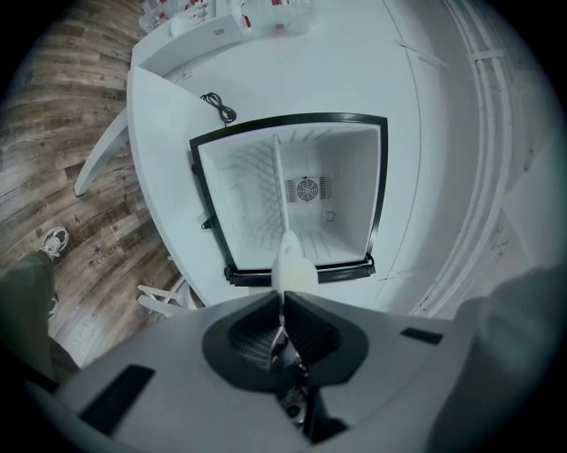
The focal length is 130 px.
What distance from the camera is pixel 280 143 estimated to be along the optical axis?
0.423 metres

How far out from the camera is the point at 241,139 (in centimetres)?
25.4

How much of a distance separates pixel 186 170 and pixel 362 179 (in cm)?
46.3

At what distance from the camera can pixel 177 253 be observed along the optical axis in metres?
0.235

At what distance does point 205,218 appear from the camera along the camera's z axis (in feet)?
1.105

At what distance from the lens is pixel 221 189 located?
337mm

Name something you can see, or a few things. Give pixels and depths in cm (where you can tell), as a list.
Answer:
- plate (290, 263)
- black cable (220, 108)
- empty fridge (297, 199): 51.8 cm

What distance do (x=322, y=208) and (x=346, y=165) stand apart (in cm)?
19.5

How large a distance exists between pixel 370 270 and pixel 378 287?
5.593 feet

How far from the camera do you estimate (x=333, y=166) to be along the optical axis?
454 millimetres

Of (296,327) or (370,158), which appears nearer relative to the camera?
(296,327)

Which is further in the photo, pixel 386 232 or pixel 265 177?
pixel 386 232

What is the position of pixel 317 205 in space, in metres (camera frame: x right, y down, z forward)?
(0.142, -0.084, 0.528)

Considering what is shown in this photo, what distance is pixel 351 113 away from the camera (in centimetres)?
21.2

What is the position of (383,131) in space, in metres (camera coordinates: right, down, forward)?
(0.226, -0.214, 0.220)

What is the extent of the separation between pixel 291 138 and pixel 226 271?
453 mm

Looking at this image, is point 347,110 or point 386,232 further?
point 386,232

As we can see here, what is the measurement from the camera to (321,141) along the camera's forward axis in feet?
1.306
